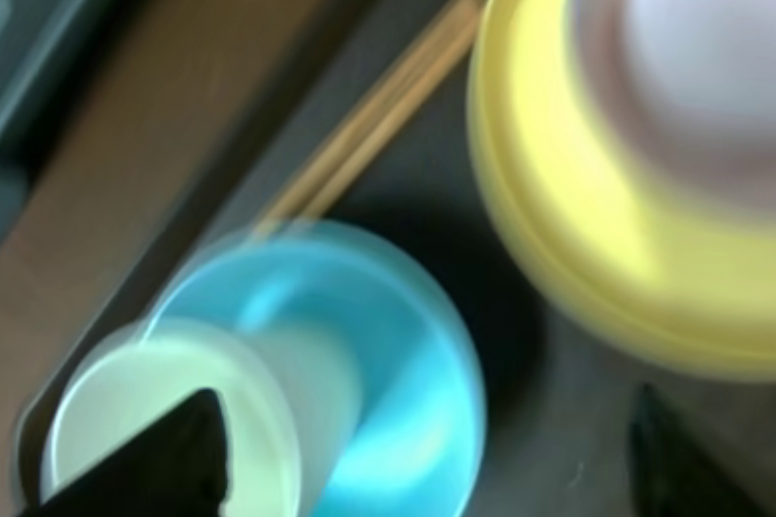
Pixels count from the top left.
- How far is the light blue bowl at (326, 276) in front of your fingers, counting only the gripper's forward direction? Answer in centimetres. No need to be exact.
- Close to 14 cm.
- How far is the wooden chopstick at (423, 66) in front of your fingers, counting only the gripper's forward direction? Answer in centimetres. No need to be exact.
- Close to 18 cm.
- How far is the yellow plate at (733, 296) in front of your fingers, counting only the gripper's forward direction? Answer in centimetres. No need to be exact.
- Close to 12 cm.
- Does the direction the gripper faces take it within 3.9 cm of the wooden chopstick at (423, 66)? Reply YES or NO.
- YES
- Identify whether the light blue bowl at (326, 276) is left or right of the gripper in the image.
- Left, that's it.
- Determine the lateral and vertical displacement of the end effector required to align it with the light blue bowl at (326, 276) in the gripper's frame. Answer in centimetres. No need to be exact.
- You'd move 3 cm left and 5 cm down.
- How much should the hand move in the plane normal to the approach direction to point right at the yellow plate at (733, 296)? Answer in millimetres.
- The gripper should go 110 mm right and 52 mm down.
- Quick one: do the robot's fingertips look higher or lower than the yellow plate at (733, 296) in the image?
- The robot's fingertips are lower in the image.
